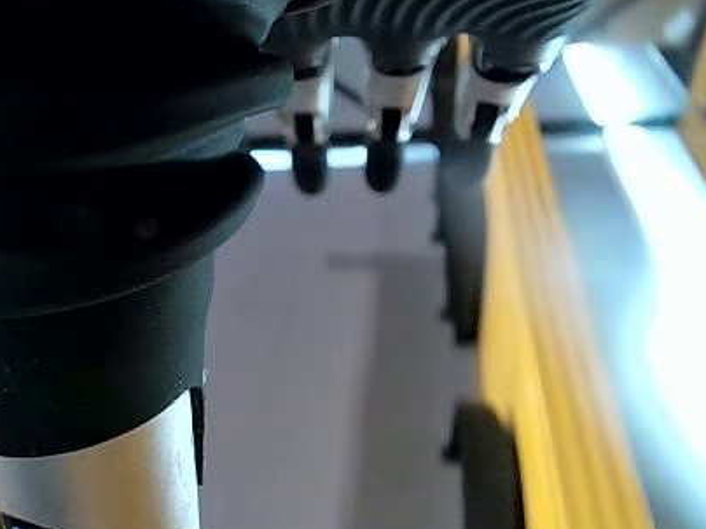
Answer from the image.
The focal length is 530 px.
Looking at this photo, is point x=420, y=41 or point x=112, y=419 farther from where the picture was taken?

Point x=420, y=41

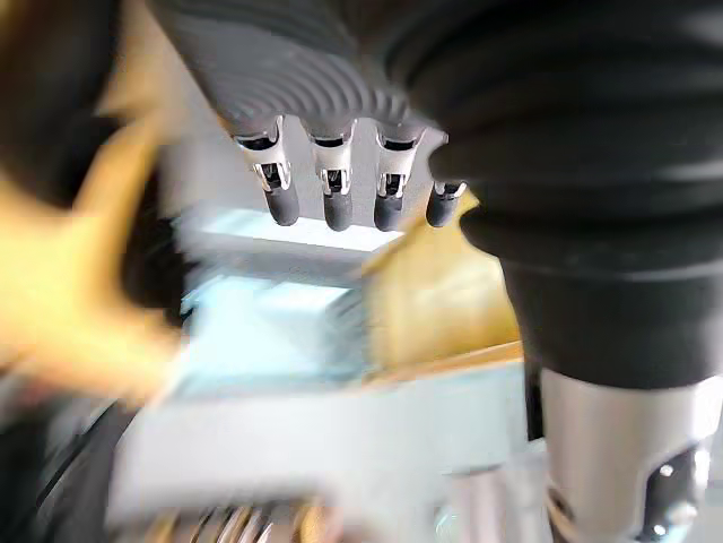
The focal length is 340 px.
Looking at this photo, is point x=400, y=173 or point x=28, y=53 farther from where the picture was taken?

Point x=28, y=53

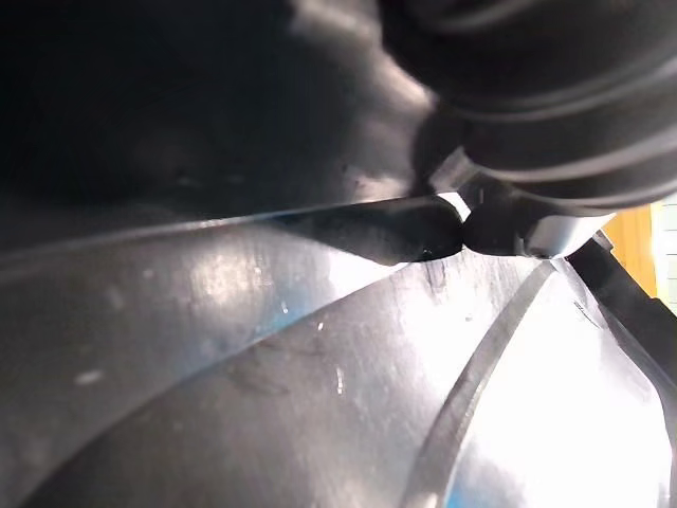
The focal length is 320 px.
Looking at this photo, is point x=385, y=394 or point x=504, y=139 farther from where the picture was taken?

Point x=385, y=394

